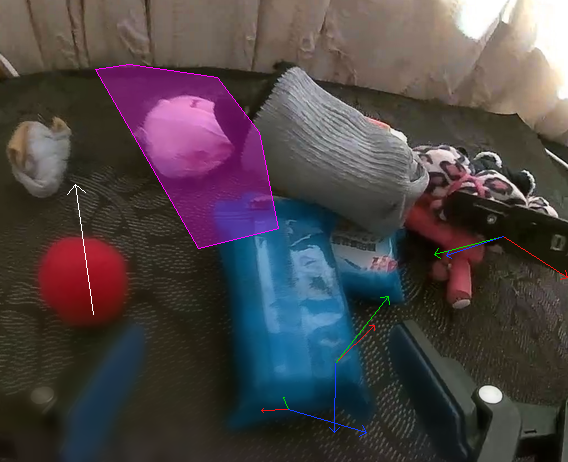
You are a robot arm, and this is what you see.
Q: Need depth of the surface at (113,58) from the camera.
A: The camera is 33 centimetres from the surface at (113,58).
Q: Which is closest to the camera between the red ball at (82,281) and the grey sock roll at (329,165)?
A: The red ball is nearer.
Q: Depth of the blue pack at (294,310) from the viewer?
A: Roughly 13 centimetres.
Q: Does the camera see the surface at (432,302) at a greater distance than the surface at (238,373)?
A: Yes.
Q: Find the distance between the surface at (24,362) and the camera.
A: That's 11 centimetres.
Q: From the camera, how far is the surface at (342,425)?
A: About 13 centimetres from the camera.
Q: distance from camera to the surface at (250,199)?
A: It's 17 centimetres away.
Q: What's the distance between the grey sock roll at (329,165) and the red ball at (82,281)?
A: My estimate is 11 centimetres.
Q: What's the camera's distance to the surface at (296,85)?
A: Looks like 15 centimetres.
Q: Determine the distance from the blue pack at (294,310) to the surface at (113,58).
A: roughly 37 centimetres
